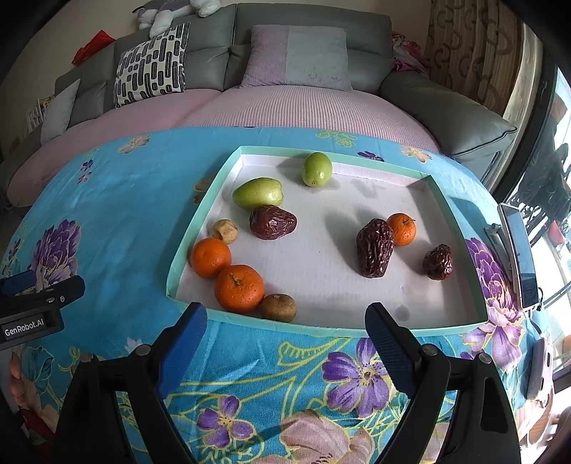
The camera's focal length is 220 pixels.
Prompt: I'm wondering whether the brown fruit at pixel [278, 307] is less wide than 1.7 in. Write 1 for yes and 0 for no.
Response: 1

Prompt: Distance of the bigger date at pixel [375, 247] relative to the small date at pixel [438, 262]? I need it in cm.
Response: Close to 7.1 cm.

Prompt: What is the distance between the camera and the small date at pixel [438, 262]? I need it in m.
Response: Estimated at 0.175 m.

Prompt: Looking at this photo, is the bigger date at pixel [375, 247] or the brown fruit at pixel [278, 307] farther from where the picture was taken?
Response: It would be the bigger date.

